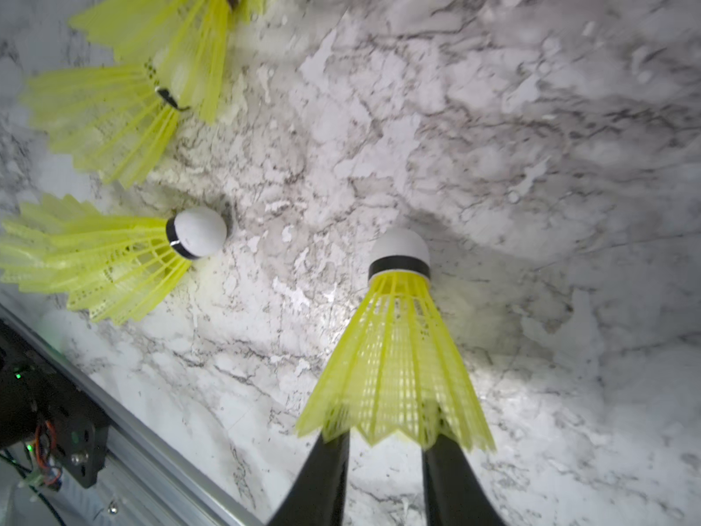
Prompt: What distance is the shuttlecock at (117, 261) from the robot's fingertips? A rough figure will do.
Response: 7 inches

